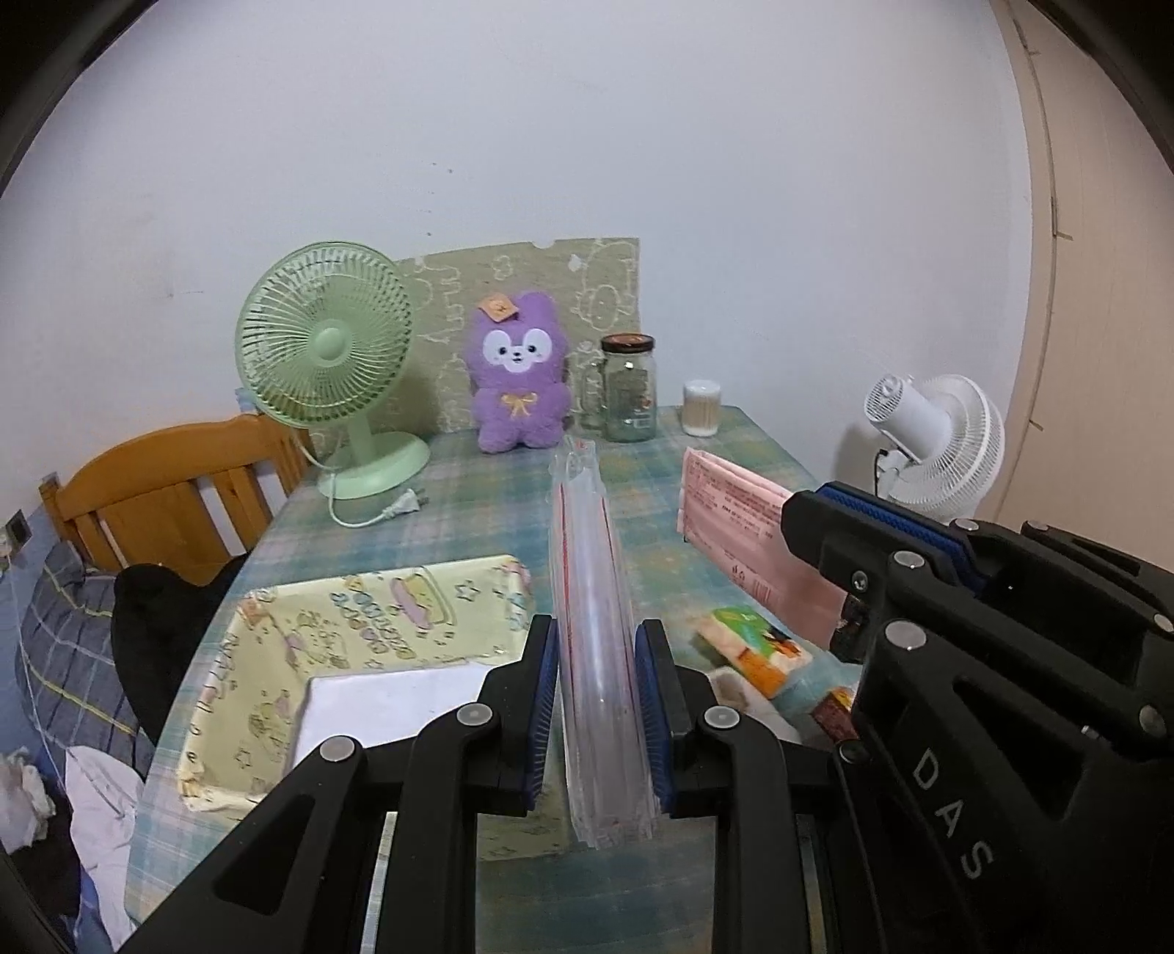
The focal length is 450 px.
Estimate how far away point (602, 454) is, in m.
0.60
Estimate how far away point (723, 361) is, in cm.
70.8
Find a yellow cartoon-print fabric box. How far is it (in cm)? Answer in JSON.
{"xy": [462, 610], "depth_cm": 27.6}
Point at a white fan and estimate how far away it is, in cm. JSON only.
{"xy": [943, 425], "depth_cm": 60.3}
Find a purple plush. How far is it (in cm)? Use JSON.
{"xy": [515, 356], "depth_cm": 57.1}
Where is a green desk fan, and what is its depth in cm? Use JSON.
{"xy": [323, 329], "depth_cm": 38.7}
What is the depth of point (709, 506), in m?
0.17
